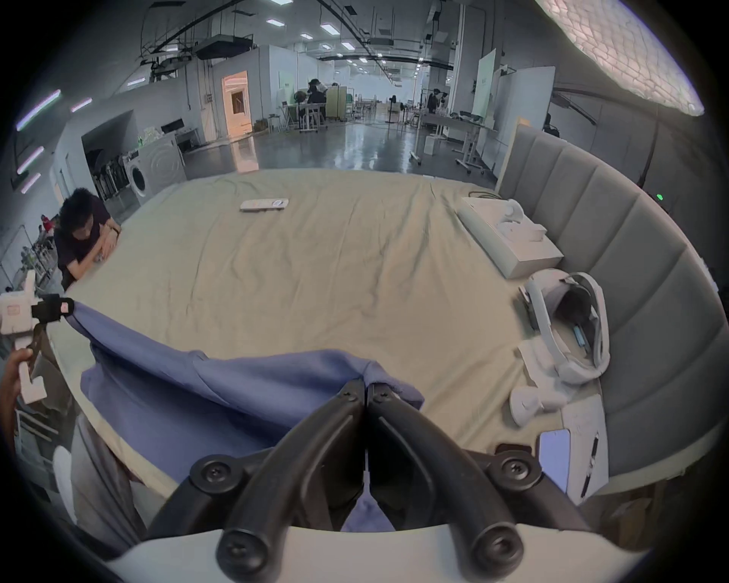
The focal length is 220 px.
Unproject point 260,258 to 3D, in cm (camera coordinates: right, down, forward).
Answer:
(-23.2, -7.4, 44.6)

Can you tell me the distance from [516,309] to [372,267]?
0.32 metres

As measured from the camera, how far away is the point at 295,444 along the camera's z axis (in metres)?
0.06

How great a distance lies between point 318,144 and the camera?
3.31 metres

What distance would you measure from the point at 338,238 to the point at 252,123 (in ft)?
23.88

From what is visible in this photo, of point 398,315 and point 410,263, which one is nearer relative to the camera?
point 398,315

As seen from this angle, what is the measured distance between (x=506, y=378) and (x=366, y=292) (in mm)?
289

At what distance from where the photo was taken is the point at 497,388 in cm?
27.5

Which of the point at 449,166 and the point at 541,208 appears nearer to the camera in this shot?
the point at 541,208

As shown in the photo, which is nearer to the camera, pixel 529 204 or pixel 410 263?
pixel 410 263

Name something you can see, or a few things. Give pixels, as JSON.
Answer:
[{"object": "white headset", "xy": [567, 336]}]

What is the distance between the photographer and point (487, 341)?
13.20 inches

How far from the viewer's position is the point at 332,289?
0.40 m

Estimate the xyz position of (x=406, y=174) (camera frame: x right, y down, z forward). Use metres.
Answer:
(0.181, -0.508, 0.841)

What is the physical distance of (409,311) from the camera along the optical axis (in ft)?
1.22

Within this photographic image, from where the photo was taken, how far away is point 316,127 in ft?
14.28

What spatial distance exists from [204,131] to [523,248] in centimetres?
823.7

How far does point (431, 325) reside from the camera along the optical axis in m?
0.36
